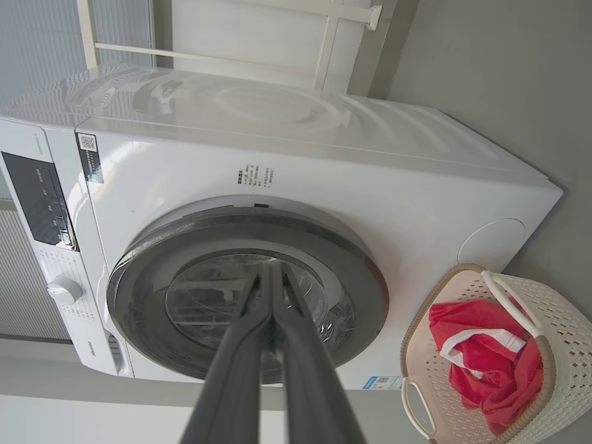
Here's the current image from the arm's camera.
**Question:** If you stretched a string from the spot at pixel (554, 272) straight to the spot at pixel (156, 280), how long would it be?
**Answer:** 24.2in

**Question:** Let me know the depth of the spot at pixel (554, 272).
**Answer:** 19.7in

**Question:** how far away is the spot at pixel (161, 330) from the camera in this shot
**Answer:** 19.5in

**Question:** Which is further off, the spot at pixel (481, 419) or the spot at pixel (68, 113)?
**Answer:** The spot at pixel (481, 419)

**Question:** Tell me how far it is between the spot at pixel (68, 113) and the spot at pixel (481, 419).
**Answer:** 31.7in

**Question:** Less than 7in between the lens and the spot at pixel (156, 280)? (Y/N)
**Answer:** N

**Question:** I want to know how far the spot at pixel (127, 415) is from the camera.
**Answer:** 54.6in

